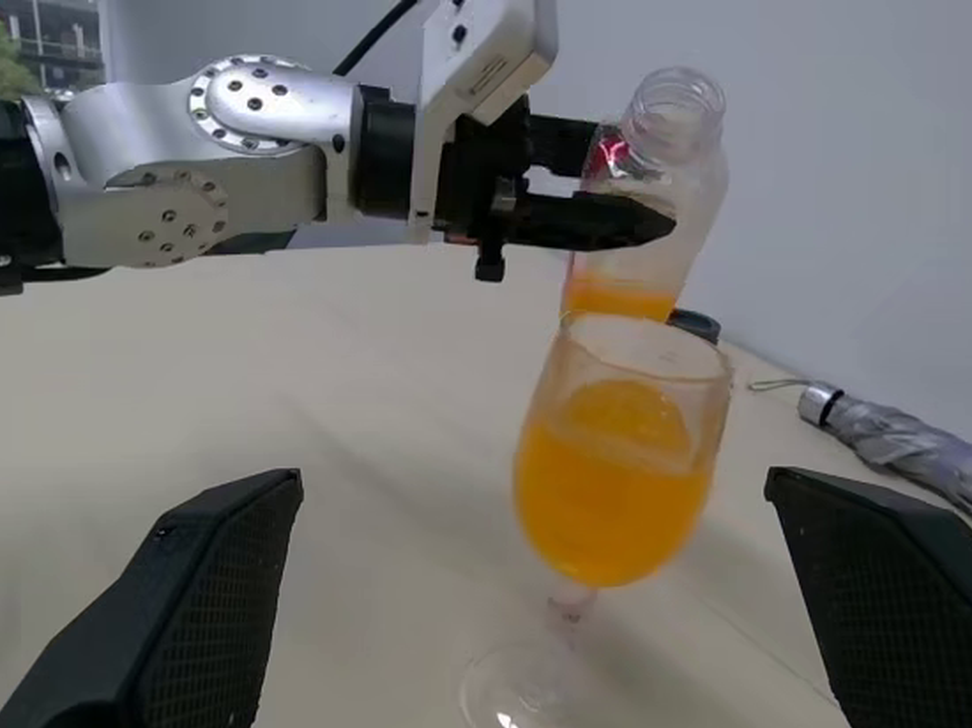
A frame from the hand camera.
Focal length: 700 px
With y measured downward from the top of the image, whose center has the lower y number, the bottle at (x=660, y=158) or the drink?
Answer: the bottle
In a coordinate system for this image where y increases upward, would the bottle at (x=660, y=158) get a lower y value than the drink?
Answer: no
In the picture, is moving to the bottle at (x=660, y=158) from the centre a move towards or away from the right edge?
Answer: towards
